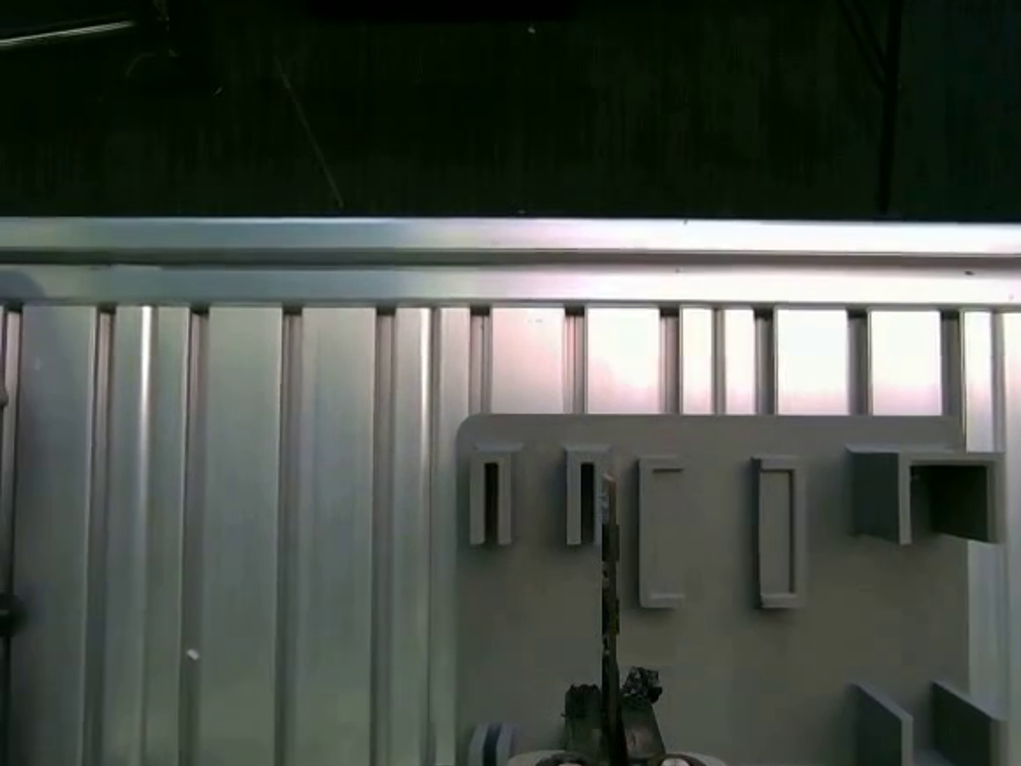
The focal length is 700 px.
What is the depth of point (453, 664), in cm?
28.1
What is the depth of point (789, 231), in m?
0.29
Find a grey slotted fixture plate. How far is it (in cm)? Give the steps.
Location: (761, 606)
Edge pixels: (460, 610), (967, 613)
Apparent span = √((967 − 460)² + (613 − 610)²) = 507 px
True span ≈ 20.5 cm
Distance from the camera = focal length × true span / apparent span = 700 × 20.5 / 507 = 28.3 cm
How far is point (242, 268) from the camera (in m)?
0.29
